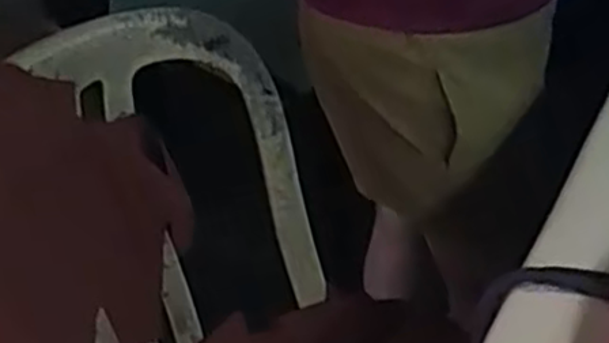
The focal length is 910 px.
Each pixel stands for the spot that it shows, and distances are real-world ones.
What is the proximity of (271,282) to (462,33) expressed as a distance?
32.6 cm

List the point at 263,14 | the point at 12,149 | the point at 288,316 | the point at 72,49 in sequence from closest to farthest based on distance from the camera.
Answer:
the point at 12,149
the point at 72,49
the point at 288,316
the point at 263,14

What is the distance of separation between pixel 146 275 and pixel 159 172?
11.1 cm

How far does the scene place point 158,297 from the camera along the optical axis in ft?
2.969

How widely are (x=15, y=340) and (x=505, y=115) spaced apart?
0.520 metres

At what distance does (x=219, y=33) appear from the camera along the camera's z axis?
879 mm

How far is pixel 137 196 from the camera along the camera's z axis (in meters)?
0.824

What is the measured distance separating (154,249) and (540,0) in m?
0.453

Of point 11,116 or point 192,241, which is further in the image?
point 192,241

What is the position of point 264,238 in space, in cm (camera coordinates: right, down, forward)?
(-4.3, 7.1, 95.6)

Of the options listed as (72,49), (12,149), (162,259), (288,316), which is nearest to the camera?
(12,149)

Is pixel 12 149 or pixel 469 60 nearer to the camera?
pixel 12 149

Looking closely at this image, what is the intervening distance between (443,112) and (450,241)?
0.460 ft

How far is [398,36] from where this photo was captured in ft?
2.909

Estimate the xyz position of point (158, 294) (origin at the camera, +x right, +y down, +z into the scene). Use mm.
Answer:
(-147, 123, 903)

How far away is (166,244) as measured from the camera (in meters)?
0.892

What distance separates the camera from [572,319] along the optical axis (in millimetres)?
514

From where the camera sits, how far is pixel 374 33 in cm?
87.8

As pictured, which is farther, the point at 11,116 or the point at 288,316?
the point at 288,316

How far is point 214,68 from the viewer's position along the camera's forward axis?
874mm

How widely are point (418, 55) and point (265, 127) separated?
170 mm

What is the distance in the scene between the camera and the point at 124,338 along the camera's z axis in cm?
87.5

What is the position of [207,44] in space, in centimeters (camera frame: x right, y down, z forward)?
(-9.4, -12.2, 87.0)
